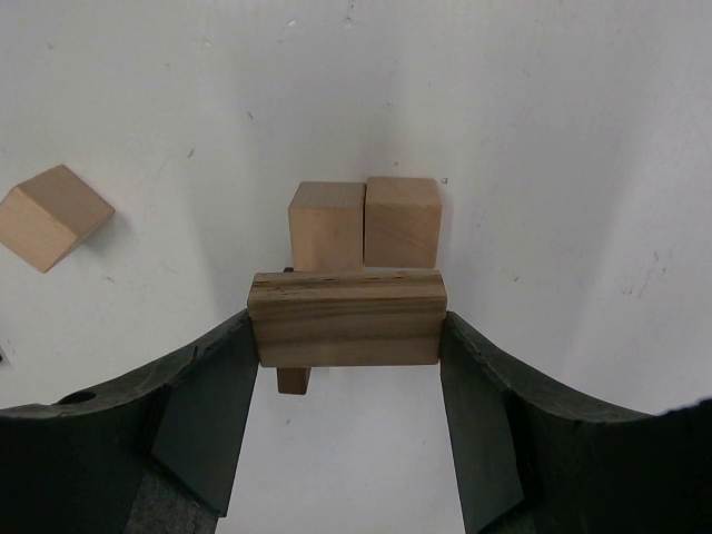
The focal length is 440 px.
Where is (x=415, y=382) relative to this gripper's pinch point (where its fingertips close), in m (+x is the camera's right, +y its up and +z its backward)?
(0.035, -0.051, -0.109)

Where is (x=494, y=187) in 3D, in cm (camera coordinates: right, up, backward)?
(5.7, 3.4, -19.3)

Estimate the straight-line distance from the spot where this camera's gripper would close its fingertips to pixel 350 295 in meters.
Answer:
0.021

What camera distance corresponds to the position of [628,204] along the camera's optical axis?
7.65 inches

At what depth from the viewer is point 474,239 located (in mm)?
207

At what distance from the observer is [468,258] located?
213 mm

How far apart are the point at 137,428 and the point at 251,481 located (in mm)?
284

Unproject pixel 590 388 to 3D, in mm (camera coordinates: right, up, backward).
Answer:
(132, -73, -254)

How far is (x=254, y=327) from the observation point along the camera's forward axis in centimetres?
13.4

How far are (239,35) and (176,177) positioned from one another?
0.226 ft

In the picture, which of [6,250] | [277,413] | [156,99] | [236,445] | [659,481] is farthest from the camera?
[277,413]

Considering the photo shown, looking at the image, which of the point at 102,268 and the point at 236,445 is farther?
the point at 102,268

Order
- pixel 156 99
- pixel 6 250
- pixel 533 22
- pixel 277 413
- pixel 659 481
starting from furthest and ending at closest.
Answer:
pixel 277 413 > pixel 6 250 > pixel 156 99 > pixel 533 22 > pixel 659 481

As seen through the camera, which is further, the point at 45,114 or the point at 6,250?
the point at 6,250

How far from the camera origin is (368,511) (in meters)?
0.331

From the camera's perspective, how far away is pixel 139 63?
17.3 centimetres

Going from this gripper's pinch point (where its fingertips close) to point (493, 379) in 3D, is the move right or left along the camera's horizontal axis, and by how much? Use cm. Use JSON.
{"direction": "right", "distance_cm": 3.1}

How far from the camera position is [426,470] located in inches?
11.86

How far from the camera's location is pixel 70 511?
5.9 cm

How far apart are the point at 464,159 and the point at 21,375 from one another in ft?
0.964

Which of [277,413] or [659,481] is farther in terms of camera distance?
[277,413]

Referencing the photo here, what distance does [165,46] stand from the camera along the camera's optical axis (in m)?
0.169

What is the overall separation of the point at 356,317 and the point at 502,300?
0.117 m

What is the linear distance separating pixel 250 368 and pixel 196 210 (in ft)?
0.330

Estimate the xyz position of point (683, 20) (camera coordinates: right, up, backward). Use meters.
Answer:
(0.115, 0.088, -0.157)

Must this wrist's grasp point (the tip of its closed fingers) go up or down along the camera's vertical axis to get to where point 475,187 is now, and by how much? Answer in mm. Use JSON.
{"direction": "up", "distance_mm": 53}

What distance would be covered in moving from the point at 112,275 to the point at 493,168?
0.197 metres
